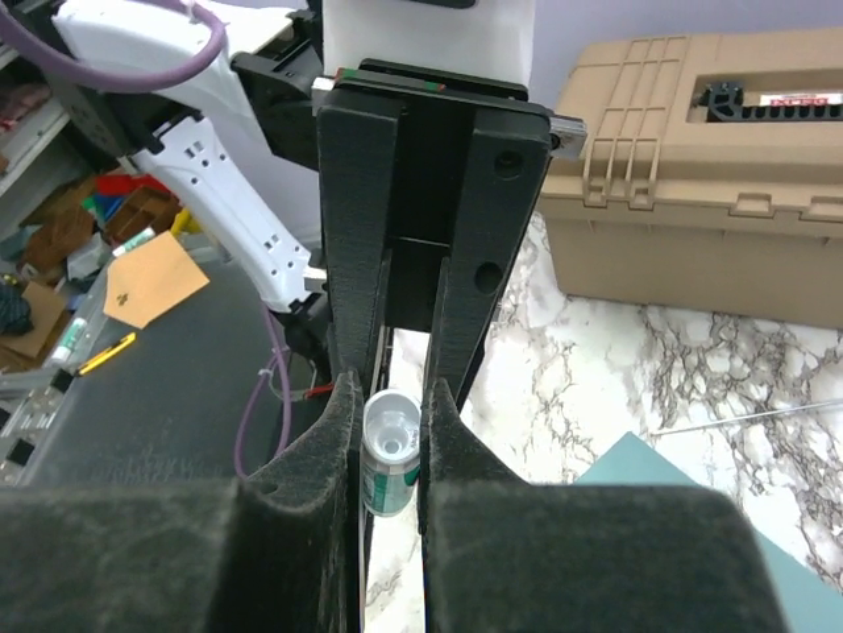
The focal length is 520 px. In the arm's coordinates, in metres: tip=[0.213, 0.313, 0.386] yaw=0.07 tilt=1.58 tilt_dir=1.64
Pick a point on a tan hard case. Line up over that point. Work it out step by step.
Tan hard case: at (686, 211)
Spot straight below the gripper: (531, 631)
Offset right in the image ~ 0.187 m
Offset up in the image ~ 0.273 m
Image right, in the arm's axes = (cos(yaw), sin(yaw)) = (cos(0.07), sin(0.07)) = (0.998, 0.070)
Image up, in the arm's axes = (-sin(yaw), cos(yaw)) = (-0.070, 0.998)
Move = offset right * image right + offset up * image up = 0.187 * (0.998, 0.070) + 0.273 * (-0.070, 0.998) = (0.168, 0.286) m
New position = tip + move = (0.213, 0.313) + (0.168, 0.286) = (0.381, 0.599) m
Length of the move = sqrt(0.168**2 + 0.286**2) = 0.332 m
Lined up to begin with (within 0.02 m)? 0.332 >= 0.02, so no
